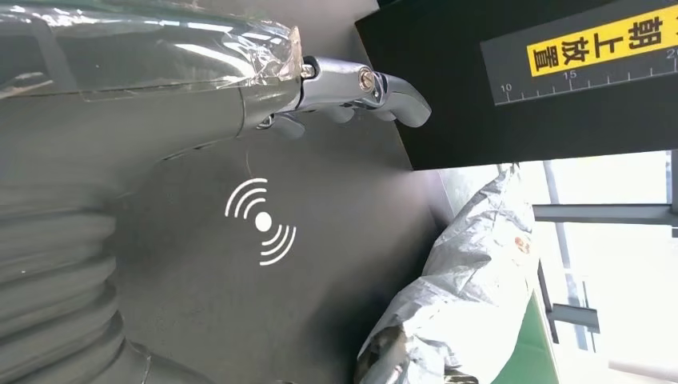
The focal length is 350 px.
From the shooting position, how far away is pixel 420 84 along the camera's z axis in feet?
0.767

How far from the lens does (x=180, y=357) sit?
0.481 ft
